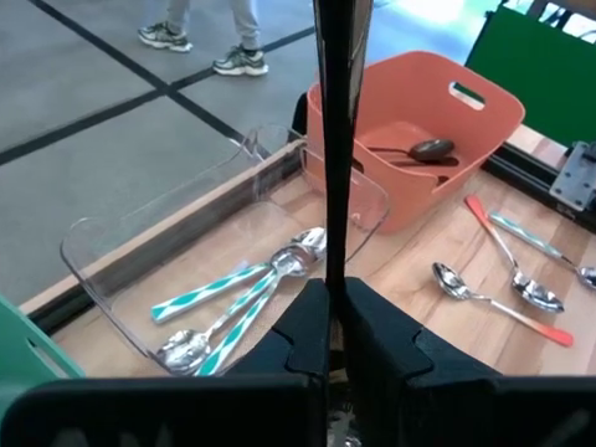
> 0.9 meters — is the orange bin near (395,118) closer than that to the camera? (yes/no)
Yes
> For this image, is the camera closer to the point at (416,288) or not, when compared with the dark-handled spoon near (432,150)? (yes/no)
Yes
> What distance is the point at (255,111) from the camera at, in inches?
About 79.8 inches
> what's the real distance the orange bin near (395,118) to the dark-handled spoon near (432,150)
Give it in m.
About 0.084 meters
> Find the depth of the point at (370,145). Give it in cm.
About 60.6 centimeters
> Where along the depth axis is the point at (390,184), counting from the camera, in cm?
About 41.4 centimeters
